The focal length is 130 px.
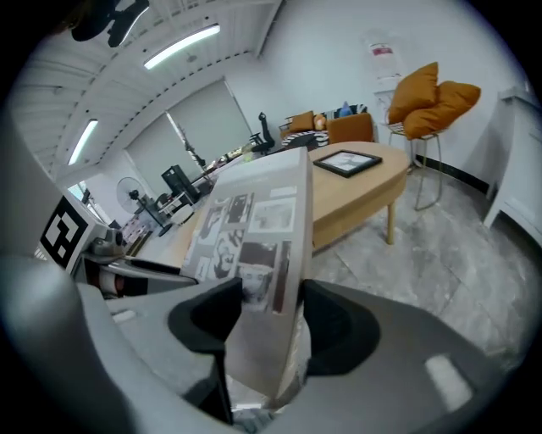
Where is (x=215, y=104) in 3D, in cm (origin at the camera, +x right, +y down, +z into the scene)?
(-153.4, -307.2, 264.3)

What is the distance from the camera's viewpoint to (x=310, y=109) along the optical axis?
2.147 metres

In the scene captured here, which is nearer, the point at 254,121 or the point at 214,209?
the point at 214,209

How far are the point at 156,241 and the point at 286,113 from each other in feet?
15.702

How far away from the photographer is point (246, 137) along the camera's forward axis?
10.950ft

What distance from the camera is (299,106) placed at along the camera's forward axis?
7.921ft

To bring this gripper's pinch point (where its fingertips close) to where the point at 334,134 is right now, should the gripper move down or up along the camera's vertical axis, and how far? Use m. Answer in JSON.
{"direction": "up", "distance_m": 1.000}

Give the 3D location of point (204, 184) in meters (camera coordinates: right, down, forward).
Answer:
(-1.871, -0.933, 3.259)

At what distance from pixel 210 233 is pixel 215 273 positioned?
41 millimetres

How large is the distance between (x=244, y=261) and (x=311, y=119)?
2.990 meters

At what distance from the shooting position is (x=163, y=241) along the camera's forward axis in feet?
7.208

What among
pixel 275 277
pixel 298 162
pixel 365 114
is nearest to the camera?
pixel 275 277

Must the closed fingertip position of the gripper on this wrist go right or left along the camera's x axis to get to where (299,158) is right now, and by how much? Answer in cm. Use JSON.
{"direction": "right", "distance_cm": 3.6}

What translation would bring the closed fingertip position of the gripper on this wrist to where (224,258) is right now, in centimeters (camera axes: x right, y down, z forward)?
(-3.7, -1.5, 0.5)

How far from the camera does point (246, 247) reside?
10.9 centimetres

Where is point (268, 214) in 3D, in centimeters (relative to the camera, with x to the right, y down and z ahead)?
(-0.3, -0.4, 11.5)

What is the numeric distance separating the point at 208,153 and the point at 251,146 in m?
1.272

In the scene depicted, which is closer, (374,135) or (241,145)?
(374,135)

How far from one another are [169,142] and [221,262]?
4.517 m

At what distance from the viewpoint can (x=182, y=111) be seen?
2470mm

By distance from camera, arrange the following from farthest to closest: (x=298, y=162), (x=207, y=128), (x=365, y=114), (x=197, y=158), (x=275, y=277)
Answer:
(x=207, y=128), (x=197, y=158), (x=365, y=114), (x=298, y=162), (x=275, y=277)

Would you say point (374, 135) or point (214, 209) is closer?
point (214, 209)

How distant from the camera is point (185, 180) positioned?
3057mm

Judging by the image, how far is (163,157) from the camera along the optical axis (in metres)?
2.930

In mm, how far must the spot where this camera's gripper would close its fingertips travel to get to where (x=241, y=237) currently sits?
41

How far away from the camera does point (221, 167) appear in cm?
339.7

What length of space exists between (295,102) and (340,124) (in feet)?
6.892
